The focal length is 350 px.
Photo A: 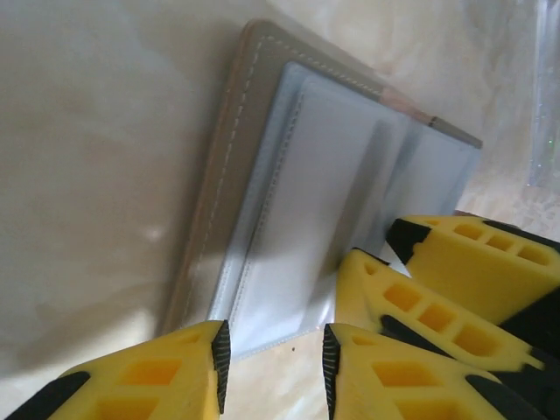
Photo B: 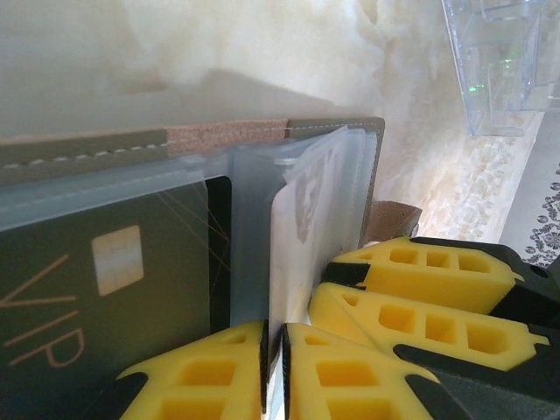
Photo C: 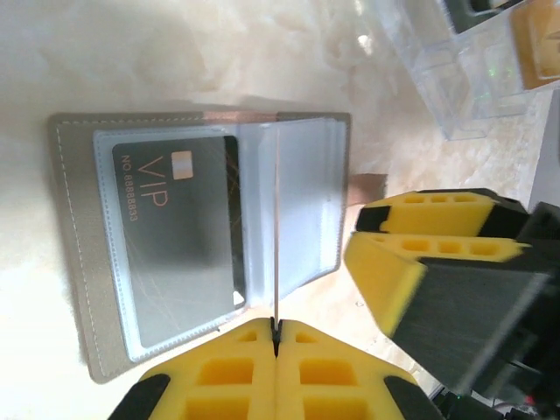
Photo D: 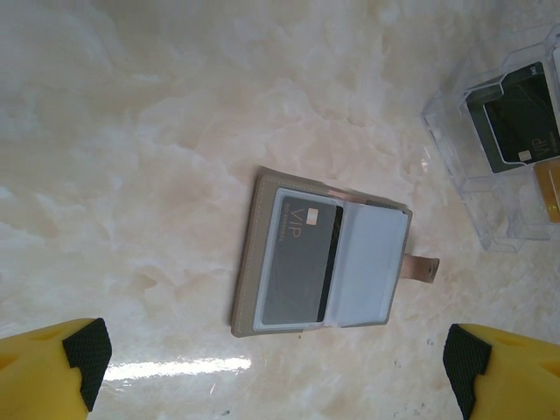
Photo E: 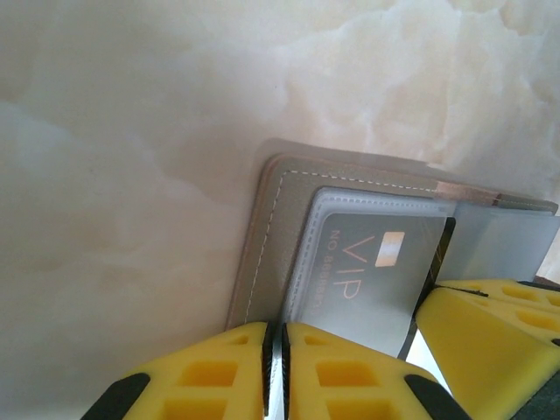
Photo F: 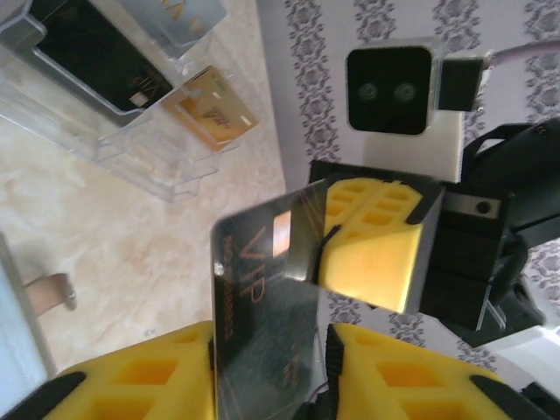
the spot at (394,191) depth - 6 inches
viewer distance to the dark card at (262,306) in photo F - 4 inches
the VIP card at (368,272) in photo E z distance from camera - 4 inches
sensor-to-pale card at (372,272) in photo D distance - 11 inches
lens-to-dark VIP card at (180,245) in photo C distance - 6 inches
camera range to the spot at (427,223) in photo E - 4 inches
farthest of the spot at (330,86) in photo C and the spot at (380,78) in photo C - The spot at (380,78) in photo C
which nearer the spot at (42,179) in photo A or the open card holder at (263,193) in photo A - The spot at (42,179) in photo A
